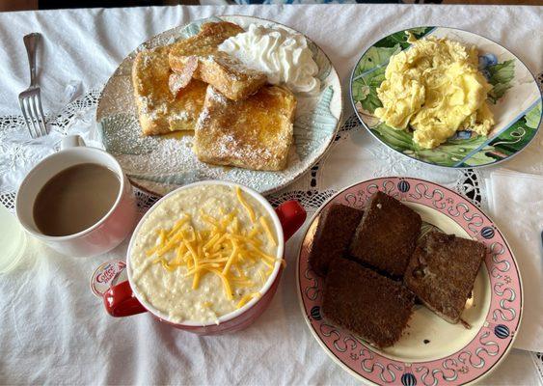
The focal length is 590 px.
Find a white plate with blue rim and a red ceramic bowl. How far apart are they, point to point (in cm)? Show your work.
White plate with blue rim: pixel (176, 149), depth ~ 63.4 cm
Red ceramic bowl: pixel (232, 319), depth ~ 46.3 cm
Offset across the image ~ 16.3 cm
Depth offset = 63.4 - 46.3 = 17.1 cm
Total distance = sqrt(offset across the image**2 + depth offset**2) = sqrt(16.3**2 + 17.1**2) = 23.6 cm
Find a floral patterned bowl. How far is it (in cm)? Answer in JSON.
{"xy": [462, 145], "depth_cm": 60.9}
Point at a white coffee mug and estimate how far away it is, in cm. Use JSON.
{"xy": [97, 231], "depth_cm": 51.6}
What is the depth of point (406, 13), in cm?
73.0
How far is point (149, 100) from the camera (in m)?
0.644
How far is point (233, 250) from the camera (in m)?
0.474
